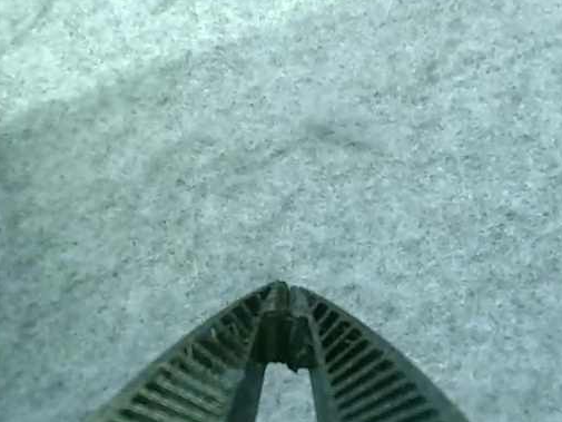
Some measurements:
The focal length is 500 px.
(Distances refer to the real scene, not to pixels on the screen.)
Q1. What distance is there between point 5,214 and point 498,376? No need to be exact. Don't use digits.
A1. eighteen centimetres

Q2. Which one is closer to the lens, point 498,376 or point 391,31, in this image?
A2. point 498,376

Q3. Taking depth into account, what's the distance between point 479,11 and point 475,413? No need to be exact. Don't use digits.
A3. fifteen centimetres

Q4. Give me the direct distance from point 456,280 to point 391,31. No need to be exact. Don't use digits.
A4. eleven centimetres

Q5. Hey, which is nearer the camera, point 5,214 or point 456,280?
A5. point 456,280

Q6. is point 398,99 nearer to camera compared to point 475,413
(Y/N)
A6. N

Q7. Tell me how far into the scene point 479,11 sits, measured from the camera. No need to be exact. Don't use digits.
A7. twenty centimetres

